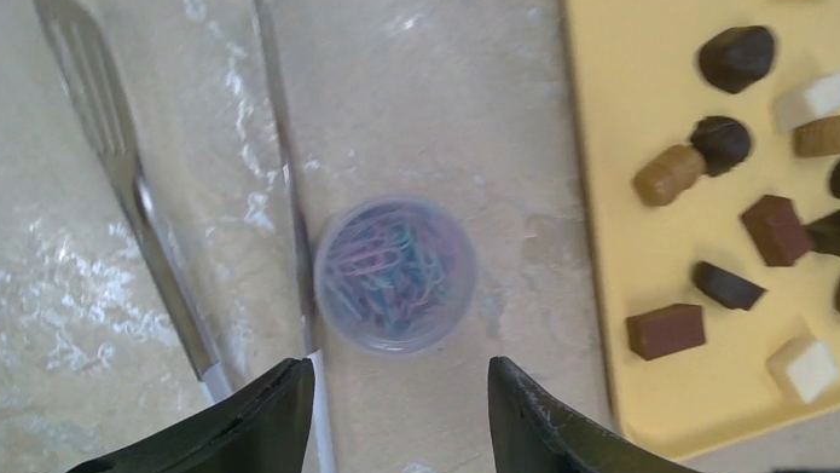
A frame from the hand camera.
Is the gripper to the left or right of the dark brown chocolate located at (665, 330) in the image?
Left
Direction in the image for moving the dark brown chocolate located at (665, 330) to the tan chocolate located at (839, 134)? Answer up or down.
Up
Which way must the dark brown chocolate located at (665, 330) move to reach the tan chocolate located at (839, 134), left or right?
Right
